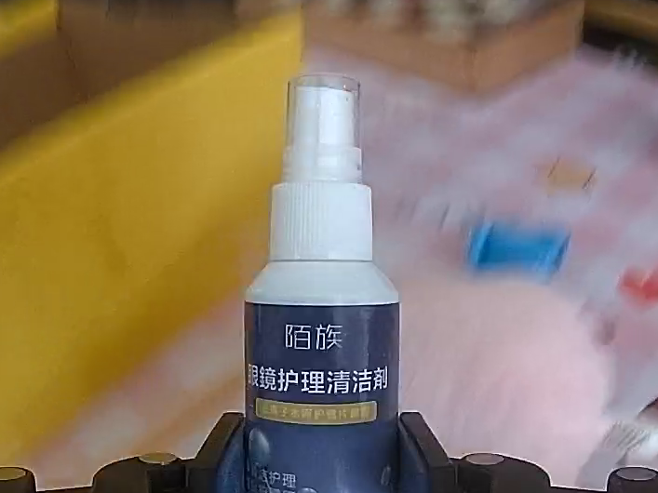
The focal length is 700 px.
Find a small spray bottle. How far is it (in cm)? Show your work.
Location: (319, 311)
Endpoints: (246, 348), (397, 348)
Apparent size = 397 - 246 = 151 px
Real size: about 2.8 cm
Depth = focal length * real size / apparent size = 700 * 2.8 / 151 = 13.0 cm
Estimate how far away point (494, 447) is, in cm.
19.5
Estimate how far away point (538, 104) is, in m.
0.47
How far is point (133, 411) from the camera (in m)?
0.29
